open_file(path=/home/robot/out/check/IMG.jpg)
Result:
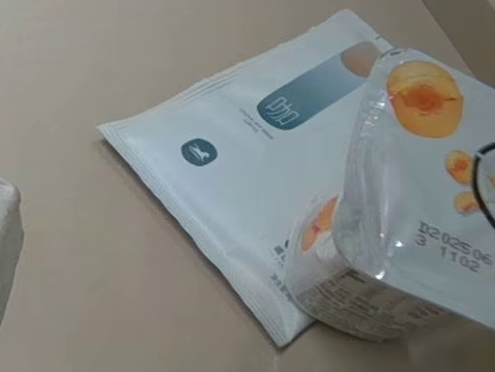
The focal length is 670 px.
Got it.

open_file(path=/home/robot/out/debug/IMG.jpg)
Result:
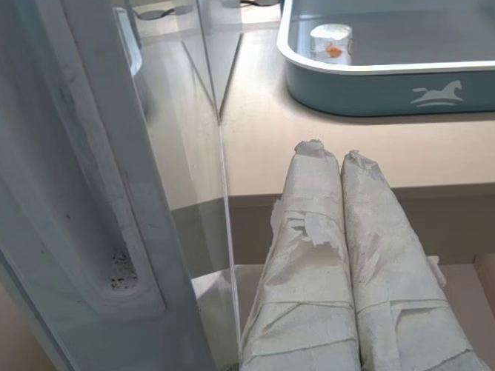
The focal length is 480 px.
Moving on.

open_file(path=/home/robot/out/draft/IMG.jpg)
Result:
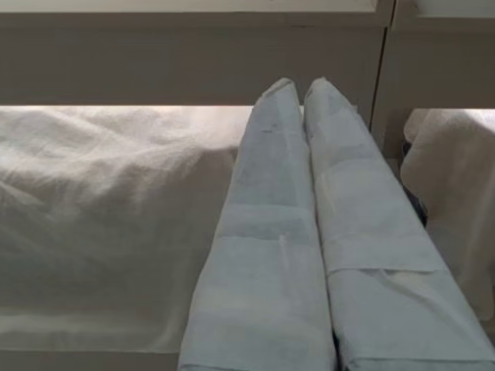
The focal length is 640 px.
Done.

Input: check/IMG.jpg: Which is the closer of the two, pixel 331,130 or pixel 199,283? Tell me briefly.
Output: Pixel 199,283 is closest.
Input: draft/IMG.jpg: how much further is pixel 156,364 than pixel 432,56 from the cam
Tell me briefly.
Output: Depth difference is 36.5 centimeters.
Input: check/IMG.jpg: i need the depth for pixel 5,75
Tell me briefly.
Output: Depth: 25.6 centimeters.
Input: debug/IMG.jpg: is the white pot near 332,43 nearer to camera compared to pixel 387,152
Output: No
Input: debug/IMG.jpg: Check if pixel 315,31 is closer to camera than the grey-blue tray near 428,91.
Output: No
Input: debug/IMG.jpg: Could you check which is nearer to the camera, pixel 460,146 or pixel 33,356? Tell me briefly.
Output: Pixel 460,146 is nearer.
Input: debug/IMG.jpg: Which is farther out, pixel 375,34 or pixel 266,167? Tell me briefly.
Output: Pixel 375,34 is more distant.
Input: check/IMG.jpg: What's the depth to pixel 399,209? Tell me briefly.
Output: Roughly 16.1 centimeters from the viewpoint.
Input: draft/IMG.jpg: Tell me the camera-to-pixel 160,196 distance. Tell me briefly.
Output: Looks like 82.5 centimeters.
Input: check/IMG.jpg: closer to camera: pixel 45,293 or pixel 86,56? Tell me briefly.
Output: Closer: pixel 45,293
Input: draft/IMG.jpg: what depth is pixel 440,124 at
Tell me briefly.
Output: The camera is 84.9 centimeters from pixel 440,124.
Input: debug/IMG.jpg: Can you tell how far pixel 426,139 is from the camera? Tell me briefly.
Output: 49.6 centimeters, roughly.
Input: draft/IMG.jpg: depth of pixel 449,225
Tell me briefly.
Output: The camera is 90.0 centimeters from pixel 449,225.
